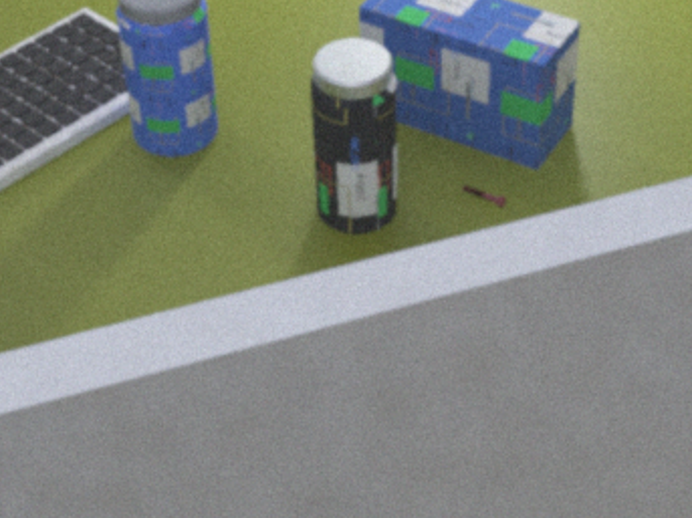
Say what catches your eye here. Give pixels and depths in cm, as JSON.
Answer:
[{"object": "jar", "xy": [354, 136], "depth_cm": 117.3}]

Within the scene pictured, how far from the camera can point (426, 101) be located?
1311 mm

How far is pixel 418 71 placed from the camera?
129.5 cm

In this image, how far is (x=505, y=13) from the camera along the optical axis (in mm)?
1275

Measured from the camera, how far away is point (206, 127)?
130.9cm

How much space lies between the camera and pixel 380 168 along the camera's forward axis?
1.20 m

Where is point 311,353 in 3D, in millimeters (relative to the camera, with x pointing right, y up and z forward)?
(-9, -24, 432)

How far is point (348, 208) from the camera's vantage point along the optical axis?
1221 mm

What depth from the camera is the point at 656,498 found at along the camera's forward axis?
1.739 feet

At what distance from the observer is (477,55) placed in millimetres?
1252
